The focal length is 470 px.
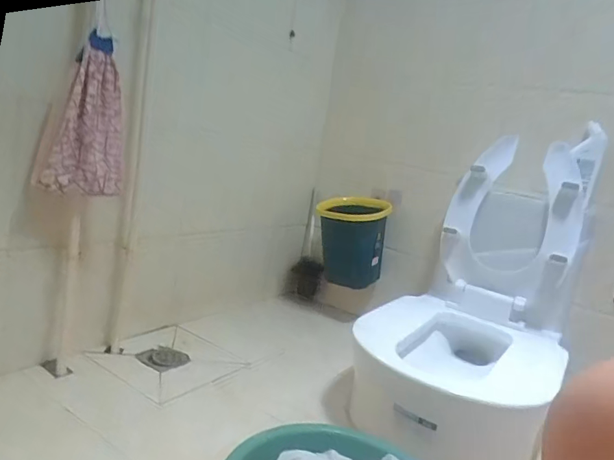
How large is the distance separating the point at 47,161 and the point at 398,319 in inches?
37.29

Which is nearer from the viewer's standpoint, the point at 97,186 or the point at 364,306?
the point at 97,186

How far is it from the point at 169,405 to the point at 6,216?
0.539 m

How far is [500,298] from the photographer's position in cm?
140.0

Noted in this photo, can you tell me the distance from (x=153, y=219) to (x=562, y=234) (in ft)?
3.989

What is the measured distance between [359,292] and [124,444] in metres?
1.088

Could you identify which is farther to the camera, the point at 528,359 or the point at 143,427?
the point at 528,359

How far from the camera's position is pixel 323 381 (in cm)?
135.2

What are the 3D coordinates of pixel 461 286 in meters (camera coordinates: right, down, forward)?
(0.475, 0.172, 1.427)

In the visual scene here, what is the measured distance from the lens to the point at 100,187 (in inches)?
40.15

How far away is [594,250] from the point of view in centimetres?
136.9

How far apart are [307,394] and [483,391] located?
49.6 centimetres

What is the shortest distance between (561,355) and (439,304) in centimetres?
35.4

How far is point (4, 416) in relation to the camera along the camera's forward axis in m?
0.945

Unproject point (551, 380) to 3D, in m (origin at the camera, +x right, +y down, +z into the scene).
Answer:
(0.681, 0.421, 1.297)

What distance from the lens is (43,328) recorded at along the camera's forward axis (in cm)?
109.6

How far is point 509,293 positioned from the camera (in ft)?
4.576

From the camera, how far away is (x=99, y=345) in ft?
4.185

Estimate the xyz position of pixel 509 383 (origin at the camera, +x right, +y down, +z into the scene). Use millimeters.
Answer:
(569, 430, 1305)

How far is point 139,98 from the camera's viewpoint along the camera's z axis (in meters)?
1.237

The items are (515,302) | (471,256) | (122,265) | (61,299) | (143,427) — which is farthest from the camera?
(471,256)

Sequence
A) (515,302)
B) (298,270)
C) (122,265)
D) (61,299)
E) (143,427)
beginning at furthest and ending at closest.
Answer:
(298,270) → (515,302) → (122,265) → (61,299) → (143,427)

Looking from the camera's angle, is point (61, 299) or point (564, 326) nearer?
point (61, 299)
